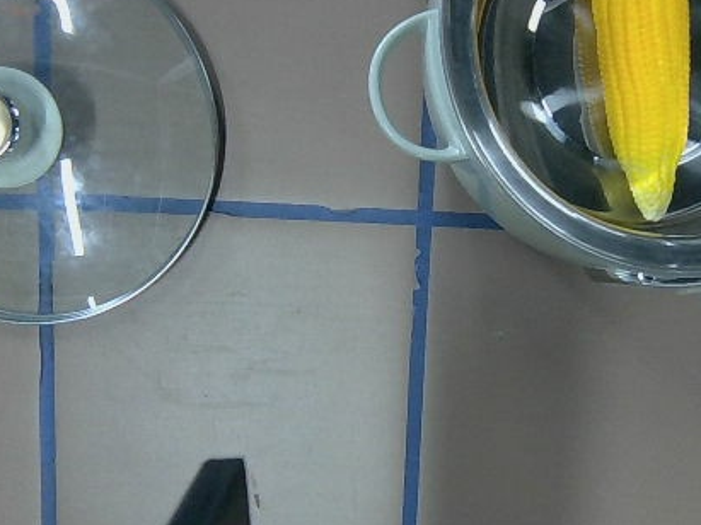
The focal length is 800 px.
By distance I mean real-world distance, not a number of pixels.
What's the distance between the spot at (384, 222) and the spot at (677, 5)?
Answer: 21.3 cm.
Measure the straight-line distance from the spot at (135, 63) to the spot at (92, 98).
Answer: 3.4 cm.
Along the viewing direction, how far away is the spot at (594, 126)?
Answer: 45.8 cm.
